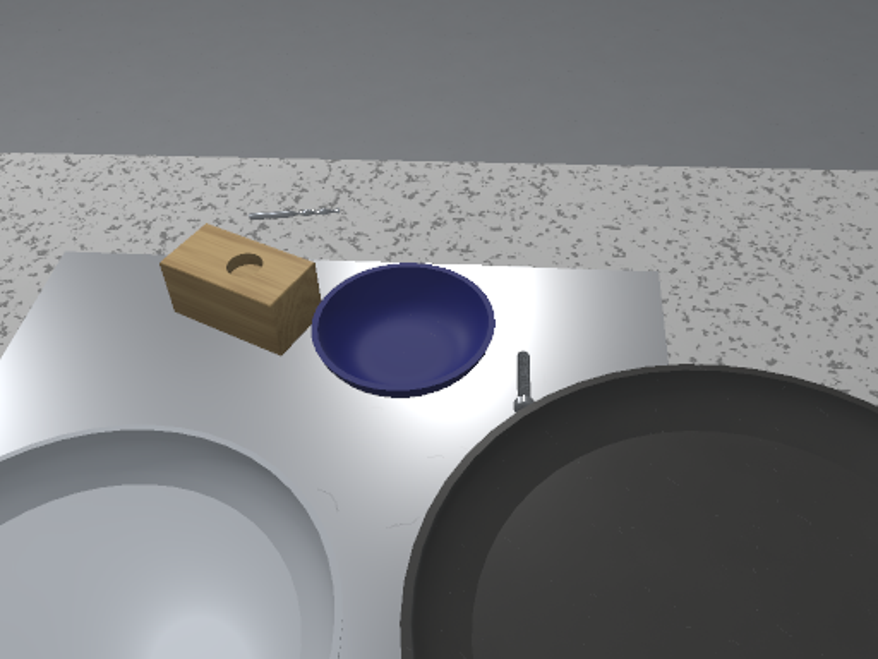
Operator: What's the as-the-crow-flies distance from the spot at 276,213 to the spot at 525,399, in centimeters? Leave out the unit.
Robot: 20
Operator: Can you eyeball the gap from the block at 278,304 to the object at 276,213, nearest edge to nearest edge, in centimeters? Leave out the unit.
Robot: 4
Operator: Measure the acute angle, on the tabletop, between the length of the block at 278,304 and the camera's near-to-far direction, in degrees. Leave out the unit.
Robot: 58
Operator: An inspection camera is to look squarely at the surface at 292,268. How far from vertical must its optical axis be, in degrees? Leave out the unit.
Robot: 1
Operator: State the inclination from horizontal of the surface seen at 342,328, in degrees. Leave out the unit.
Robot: 46
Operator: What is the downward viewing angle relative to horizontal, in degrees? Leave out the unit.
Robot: 44
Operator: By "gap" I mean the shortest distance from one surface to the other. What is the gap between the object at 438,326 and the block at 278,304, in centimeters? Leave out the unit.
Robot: 1
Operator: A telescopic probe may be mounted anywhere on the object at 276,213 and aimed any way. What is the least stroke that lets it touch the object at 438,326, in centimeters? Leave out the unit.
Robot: 8
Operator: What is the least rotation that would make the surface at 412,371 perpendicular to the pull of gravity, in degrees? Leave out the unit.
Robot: 0
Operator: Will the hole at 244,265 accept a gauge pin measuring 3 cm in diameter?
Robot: no
